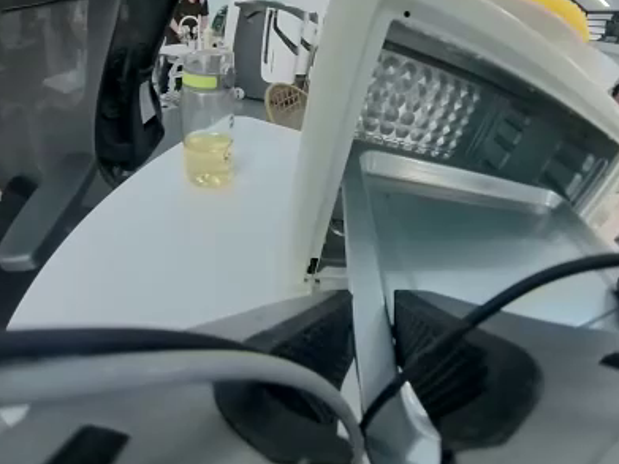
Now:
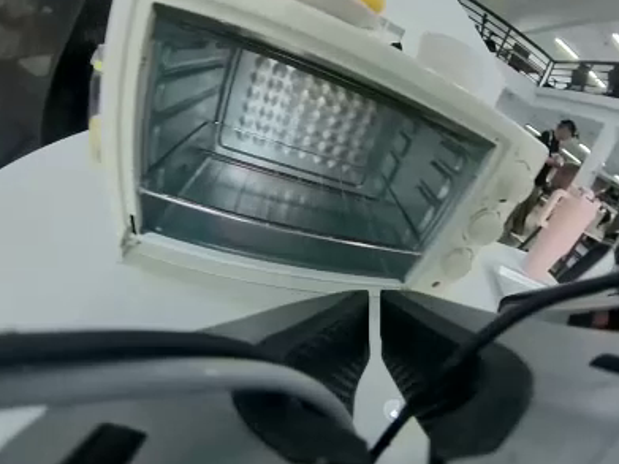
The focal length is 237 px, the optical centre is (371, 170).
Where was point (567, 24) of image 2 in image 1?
out of view
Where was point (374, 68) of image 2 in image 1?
[585, 105]
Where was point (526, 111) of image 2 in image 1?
hidden
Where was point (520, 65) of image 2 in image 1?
hidden
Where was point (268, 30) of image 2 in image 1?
[523, 72]
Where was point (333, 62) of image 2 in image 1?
[559, 100]
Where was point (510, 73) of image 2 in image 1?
hidden
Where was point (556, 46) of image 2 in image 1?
out of view
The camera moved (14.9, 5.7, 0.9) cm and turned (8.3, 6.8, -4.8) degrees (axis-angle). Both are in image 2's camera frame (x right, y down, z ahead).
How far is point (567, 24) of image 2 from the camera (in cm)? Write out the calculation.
Match in image 1: out of view, so can't triangulate
Depth by eye ≈ 407.0 cm
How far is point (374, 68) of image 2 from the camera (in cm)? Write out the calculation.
Match in image 1: (585, 105)
Lens distortion: too large to triangulate
Depth by eye ≈ 16.0 cm
